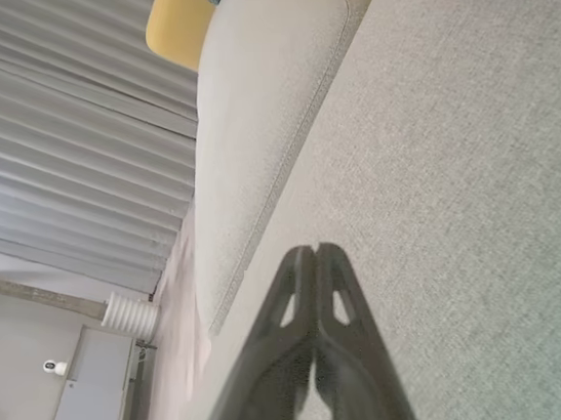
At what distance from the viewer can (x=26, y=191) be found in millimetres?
4025

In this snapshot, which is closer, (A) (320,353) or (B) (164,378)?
(A) (320,353)

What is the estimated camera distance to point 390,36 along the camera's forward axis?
1.017ft

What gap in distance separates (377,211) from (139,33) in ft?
12.402

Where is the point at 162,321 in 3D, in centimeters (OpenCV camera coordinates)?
(-79.5, 75.5, 345.2)

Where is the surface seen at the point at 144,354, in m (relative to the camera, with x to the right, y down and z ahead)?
(-0.945, 1.011, 3.544)

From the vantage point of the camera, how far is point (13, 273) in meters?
3.971

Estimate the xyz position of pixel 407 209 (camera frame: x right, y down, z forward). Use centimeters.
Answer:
(5.7, 0.0, 22.4)

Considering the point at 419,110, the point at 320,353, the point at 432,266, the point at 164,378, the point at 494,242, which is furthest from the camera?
the point at 164,378

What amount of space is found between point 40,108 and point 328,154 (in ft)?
12.898

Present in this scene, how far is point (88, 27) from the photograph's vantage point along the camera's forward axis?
360.5 centimetres

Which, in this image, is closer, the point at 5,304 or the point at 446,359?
the point at 446,359

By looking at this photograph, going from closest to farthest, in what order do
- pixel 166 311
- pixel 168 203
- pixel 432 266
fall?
pixel 432 266 → pixel 166 311 → pixel 168 203

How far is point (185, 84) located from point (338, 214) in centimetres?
376.0

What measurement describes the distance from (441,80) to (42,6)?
3917mm

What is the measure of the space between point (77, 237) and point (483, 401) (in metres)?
4.449

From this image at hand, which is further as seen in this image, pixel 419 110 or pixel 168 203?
pixel 168 203

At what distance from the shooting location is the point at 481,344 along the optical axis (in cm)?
16.4

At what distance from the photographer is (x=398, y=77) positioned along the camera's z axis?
0.278 meters

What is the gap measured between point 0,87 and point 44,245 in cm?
128.8

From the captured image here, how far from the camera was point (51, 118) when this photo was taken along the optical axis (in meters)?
3.824

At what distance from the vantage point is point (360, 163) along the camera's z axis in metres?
0.284

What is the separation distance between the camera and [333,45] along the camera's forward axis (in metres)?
0.609
